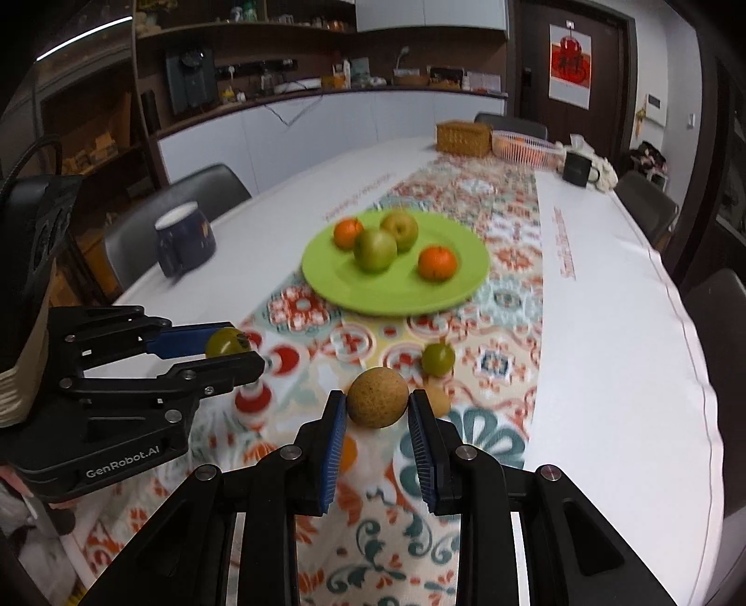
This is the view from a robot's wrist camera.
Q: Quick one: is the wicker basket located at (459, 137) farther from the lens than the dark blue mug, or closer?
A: Farther.
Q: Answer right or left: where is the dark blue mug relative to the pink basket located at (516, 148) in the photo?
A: Left.
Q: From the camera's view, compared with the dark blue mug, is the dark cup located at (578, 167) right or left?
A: Right.
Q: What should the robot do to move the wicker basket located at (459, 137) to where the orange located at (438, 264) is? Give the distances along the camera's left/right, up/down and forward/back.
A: 19.1 centimeters left / 50.5 centimeters down / 44.1 centimeters back.
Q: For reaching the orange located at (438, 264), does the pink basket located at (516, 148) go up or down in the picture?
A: Down.
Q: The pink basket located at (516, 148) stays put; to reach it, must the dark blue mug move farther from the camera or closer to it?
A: Farther.
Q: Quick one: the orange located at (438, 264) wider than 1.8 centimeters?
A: Yes.
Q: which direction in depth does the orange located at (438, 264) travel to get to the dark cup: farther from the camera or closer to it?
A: Farther.
